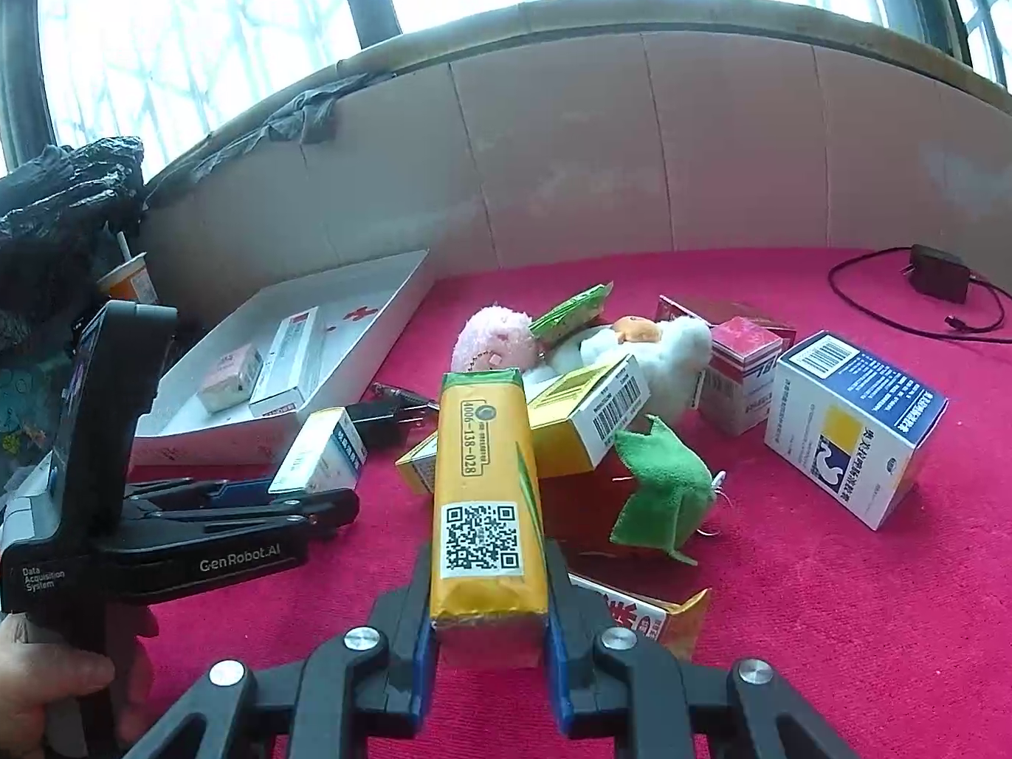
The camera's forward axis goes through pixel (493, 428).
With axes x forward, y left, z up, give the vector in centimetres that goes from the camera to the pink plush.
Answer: (24.1, -0.2, 5.0)
